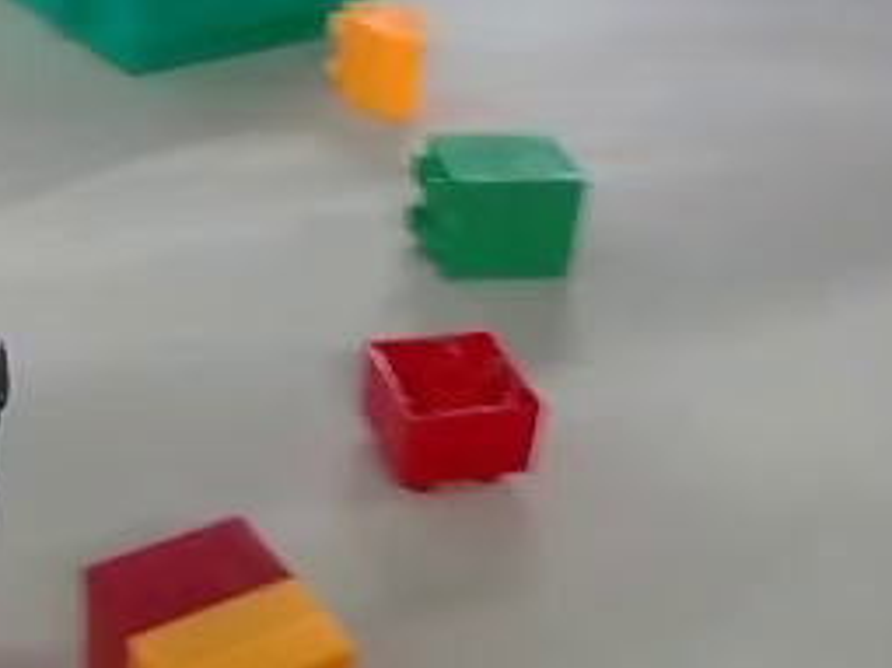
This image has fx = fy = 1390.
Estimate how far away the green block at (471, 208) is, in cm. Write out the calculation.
Physical size ≈ 4.4 cm
Edge pixels: (411, 208), (578, 208)
Size in the image = 578 - 411 = 167 px
Depth = focal length × physical size / size in the image = 1390 × 4.4 / 167 = 36.6 cm
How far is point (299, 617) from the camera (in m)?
0.201
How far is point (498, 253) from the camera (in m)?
0.358
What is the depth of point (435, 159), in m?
0.360
